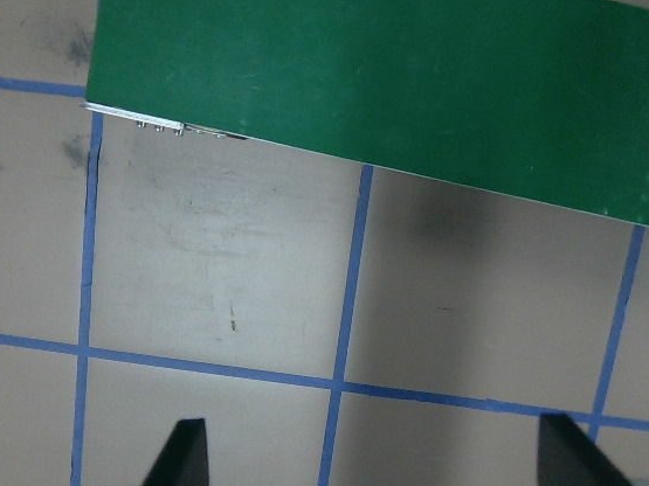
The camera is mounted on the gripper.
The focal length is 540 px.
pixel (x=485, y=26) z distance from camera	38.6 cm.
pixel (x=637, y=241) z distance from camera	47.2 cm.
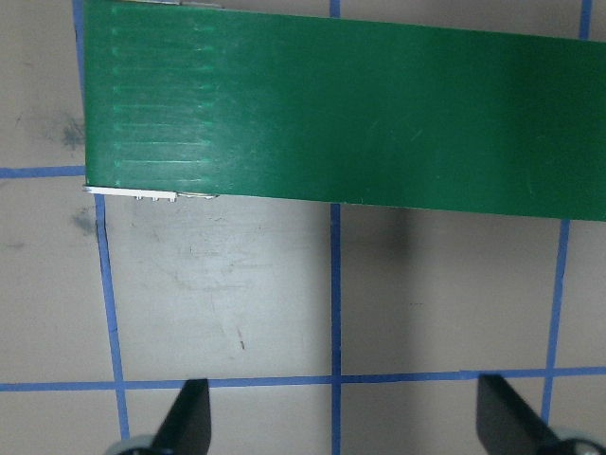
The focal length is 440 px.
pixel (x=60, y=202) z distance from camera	44.7 cm.
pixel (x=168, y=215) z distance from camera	45.2 cm.
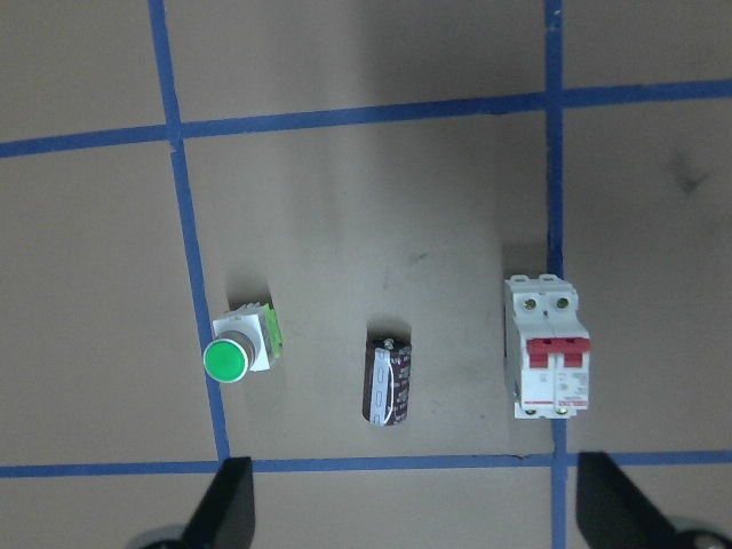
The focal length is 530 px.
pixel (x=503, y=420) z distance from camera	37.1 cm.
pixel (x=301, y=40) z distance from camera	33.2 cm.
